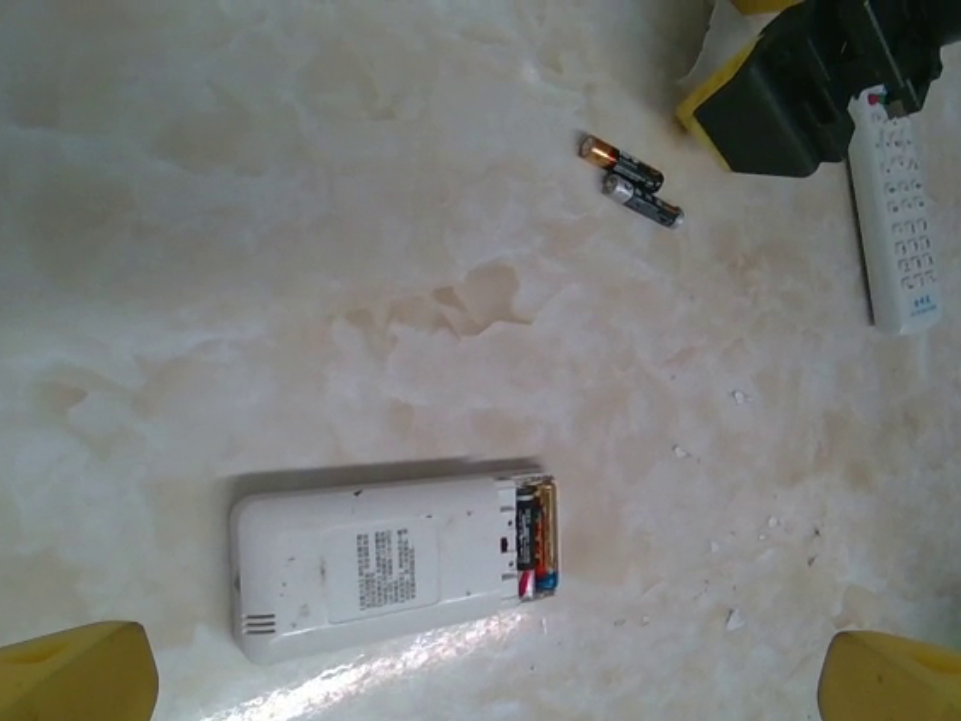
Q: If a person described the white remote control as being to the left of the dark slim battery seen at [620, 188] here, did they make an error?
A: Yes.
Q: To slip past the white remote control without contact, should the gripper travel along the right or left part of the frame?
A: Left.
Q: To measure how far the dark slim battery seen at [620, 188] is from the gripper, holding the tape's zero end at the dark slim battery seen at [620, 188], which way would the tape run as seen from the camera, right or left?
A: Left.
